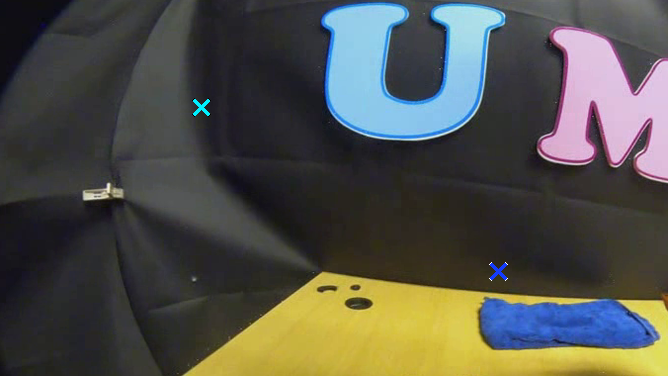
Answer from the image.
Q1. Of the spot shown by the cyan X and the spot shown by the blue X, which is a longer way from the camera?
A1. The spot shown by the cyan X

